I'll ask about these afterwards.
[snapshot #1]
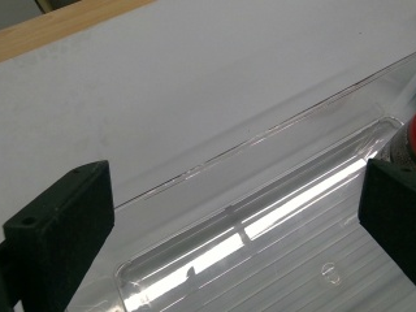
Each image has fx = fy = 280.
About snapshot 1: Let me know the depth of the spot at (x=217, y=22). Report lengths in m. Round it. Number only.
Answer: 0.31
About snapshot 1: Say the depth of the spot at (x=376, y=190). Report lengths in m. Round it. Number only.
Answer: 0.07
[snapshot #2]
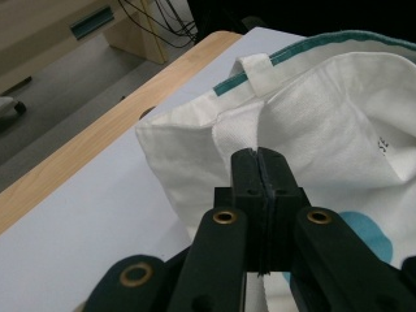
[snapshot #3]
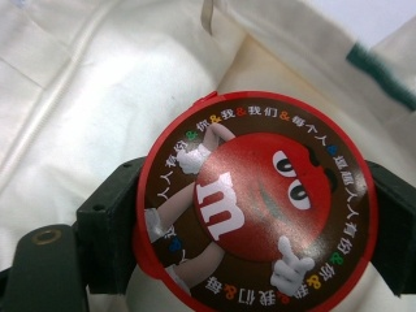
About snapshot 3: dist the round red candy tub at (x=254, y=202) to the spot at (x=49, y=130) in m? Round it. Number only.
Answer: 0.13
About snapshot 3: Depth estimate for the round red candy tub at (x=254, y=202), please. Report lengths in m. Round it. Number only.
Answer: 0.06
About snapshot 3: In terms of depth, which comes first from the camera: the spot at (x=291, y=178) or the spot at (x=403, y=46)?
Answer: spot at (x=291, y=178)
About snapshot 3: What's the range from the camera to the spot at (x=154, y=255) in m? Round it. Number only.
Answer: 0.06
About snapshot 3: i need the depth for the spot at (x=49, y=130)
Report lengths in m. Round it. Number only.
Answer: 0.15
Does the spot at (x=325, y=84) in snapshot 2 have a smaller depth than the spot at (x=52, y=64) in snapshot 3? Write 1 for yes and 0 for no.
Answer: 0
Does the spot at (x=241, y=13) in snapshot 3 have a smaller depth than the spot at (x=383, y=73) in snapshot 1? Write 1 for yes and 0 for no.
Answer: 1
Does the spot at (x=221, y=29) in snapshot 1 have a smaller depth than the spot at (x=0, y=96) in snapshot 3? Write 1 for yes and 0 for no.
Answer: 0
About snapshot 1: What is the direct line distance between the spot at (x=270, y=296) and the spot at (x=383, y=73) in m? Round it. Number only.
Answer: 0.22
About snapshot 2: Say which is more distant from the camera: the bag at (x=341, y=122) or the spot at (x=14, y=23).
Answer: spot at (x=14, y=23)
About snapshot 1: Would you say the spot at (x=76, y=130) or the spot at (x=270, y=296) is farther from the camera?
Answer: spot at (x=76, y=130)
